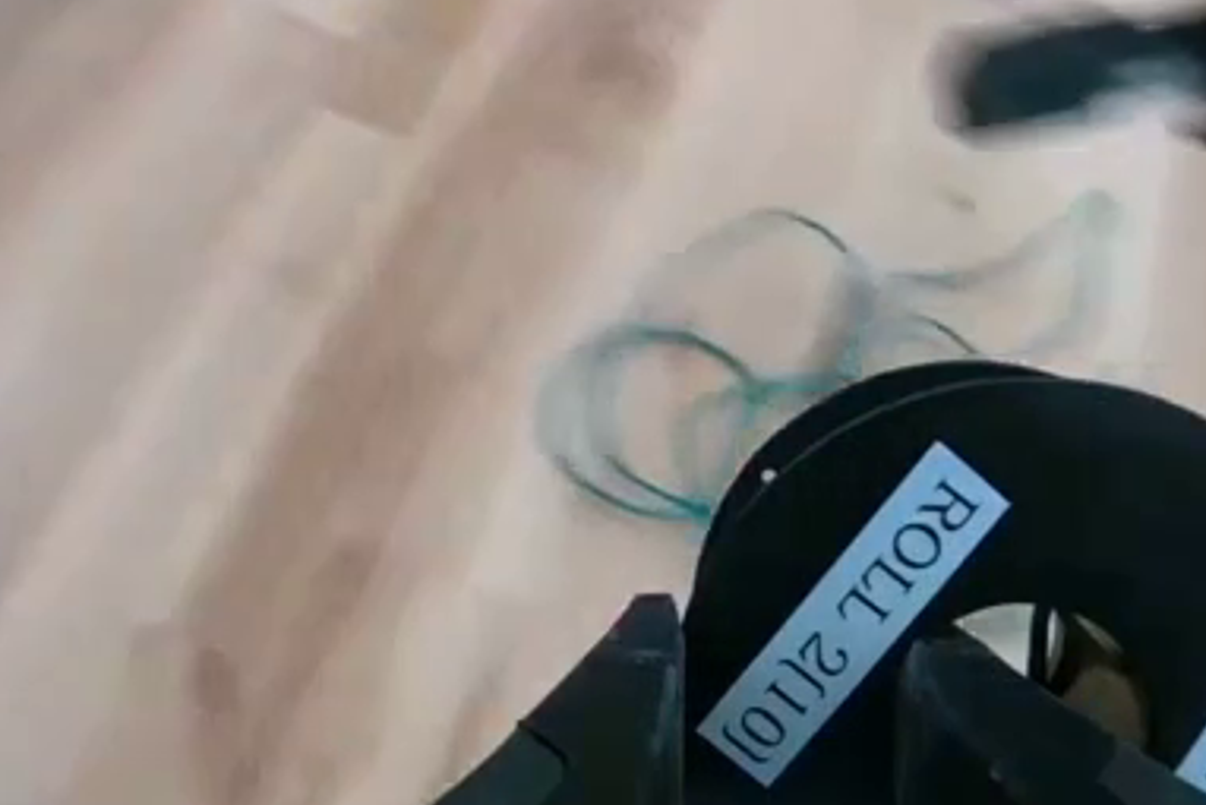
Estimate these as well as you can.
A hand reaching in from which edge of the photo is more likely to knock the ROLL label at column 942, row 512, left or right? Right
If the black spool at column 1160, row 535 is going to bump into the ROLL label at column 942, row 512 by moving sideways, it has to move which way in the picture, left or right? Left
